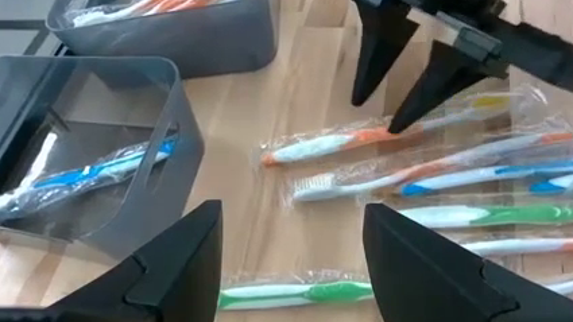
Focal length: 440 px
- estimated depth of the green toothbrush located at (285, 293): 27.6 centimetres
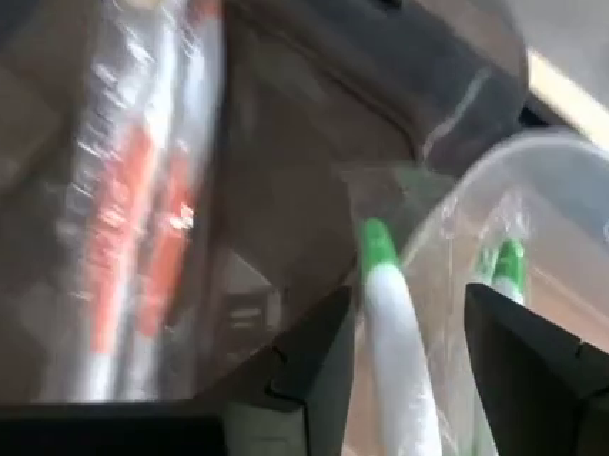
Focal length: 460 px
- estimated depth of the wrapped green toothbrush located at (391, 321): 10.1 centimetres
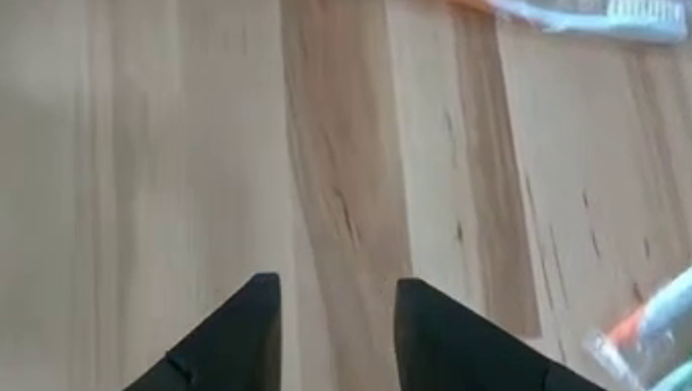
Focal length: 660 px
- estimated depth of the surface at (110, 270): 25.0 centimetres
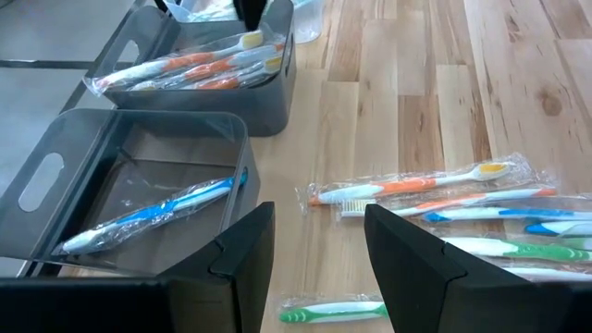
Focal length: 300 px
- estimated depth of the blue toothbrush located at (149, 215): 28.5 centimetres
